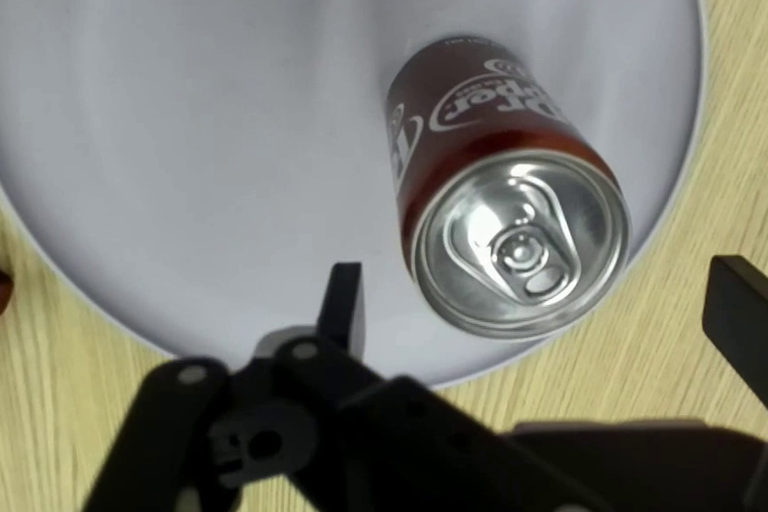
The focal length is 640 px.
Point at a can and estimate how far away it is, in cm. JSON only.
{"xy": [512, 208], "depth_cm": 14.9}
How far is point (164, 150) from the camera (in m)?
0.248
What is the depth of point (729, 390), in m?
0.328
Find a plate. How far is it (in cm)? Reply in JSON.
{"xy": [190, 35], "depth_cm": 22.7}
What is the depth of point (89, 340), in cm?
29.6
